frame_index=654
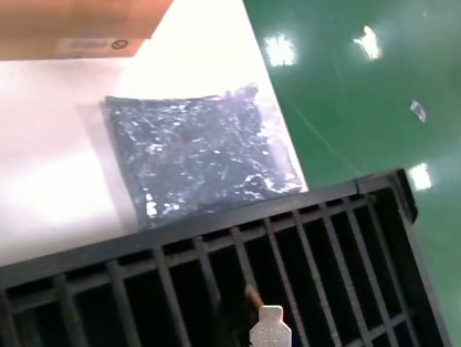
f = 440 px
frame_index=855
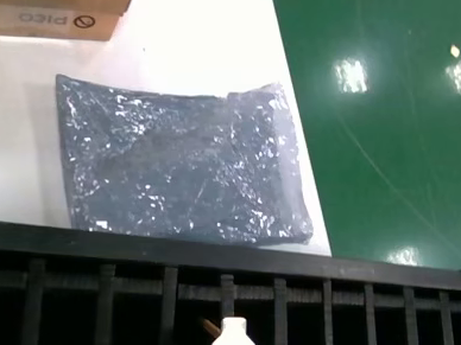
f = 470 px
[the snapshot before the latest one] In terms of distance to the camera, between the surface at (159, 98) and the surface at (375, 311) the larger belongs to the surface at (159, 98).
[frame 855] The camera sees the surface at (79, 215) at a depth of 380 mm.
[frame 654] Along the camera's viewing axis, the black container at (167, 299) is 347 mm out.
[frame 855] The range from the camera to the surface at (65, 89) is 407 mm.
